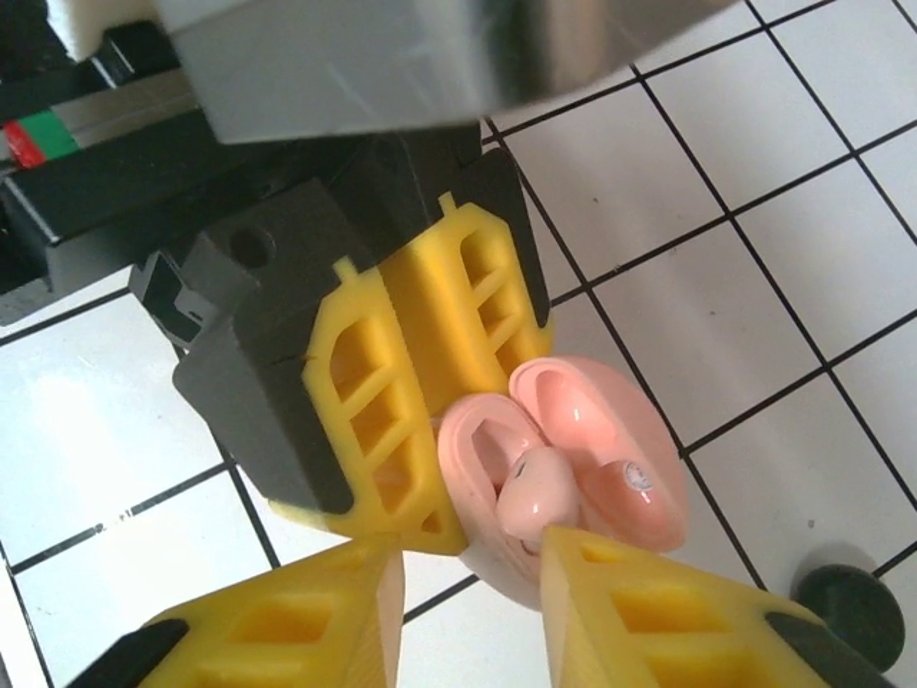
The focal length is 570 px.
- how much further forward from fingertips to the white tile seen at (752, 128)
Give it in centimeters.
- About 29.9 cm
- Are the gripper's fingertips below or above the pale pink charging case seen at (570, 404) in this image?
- Below
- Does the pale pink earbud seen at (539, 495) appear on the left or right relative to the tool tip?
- Right
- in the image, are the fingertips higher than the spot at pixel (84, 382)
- No
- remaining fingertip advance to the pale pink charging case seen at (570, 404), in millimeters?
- About 26 mm
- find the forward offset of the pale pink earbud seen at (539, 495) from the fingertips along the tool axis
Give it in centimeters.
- About 1.4 cm
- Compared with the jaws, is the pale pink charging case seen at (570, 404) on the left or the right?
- Right
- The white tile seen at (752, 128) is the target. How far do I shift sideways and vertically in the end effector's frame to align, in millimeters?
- Right 176 mm; up 41 mm
